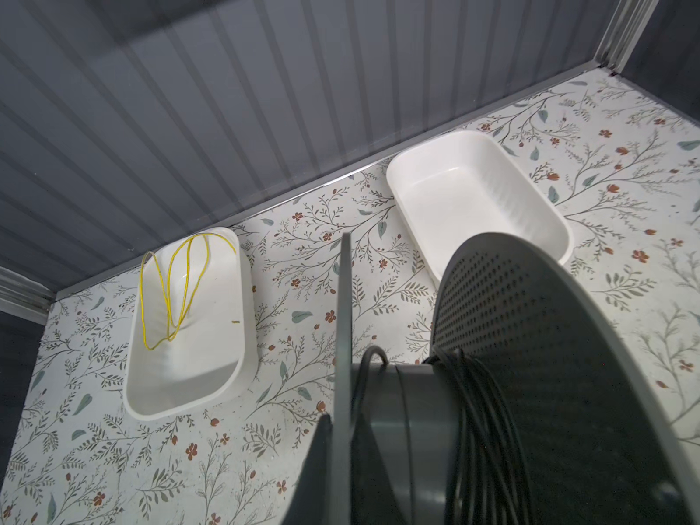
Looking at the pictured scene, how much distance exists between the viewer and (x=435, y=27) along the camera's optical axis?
0.452 m

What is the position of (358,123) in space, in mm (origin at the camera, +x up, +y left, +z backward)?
(233, -14, -531)

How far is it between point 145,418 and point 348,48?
52.7cm

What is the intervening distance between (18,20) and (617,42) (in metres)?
0.893

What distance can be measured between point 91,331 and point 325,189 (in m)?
0.465

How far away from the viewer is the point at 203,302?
0.470 meters

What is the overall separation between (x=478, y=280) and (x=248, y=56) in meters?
0.424

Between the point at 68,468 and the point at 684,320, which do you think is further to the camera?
the point at 68,468

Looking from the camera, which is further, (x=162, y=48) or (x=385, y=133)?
(x=385, y=133)

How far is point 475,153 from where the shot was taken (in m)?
0.462

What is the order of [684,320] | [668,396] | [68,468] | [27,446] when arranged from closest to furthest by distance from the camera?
[668,396] < [684,320] < [68,468] < [27,446]

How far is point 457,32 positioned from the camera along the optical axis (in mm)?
469

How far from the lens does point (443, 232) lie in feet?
1.463

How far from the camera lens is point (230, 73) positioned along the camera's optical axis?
1.331 feet

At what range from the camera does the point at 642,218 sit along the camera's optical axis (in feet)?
1.314

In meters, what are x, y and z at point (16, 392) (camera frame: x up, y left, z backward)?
(-0.210, 0.579, -0.491)

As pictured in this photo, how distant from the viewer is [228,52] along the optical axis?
0.388 metres

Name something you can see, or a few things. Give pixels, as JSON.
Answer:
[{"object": "black cables", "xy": [484, 409]}, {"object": "grey spool", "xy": [556, 363]}]
